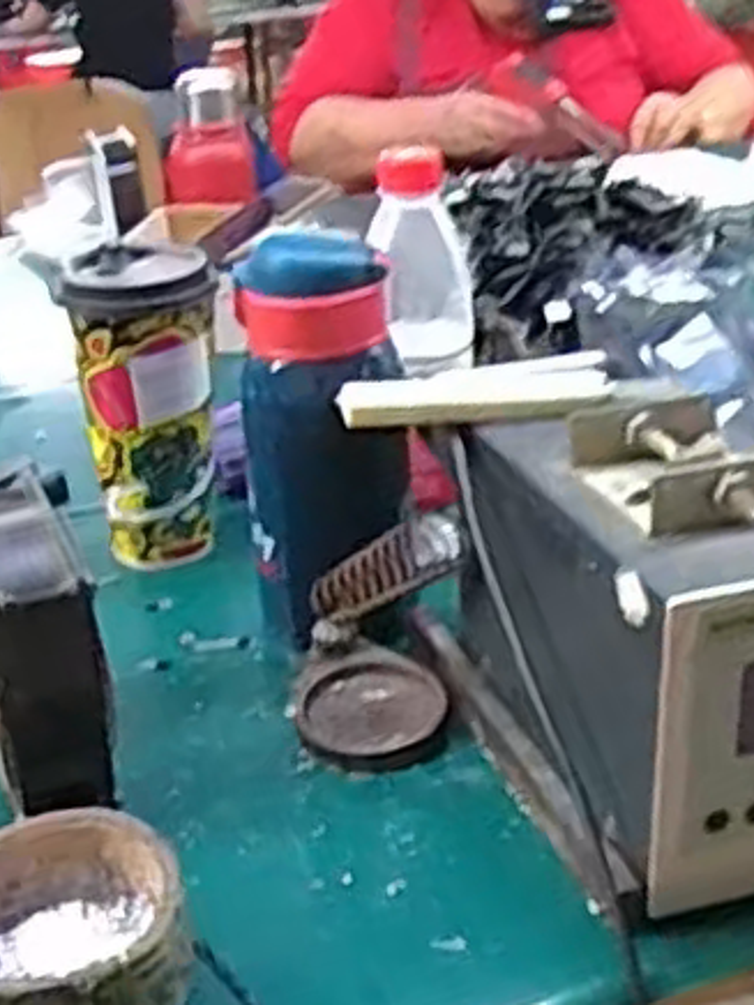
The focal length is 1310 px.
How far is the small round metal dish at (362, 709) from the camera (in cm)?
59.9
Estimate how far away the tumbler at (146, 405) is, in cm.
73.3
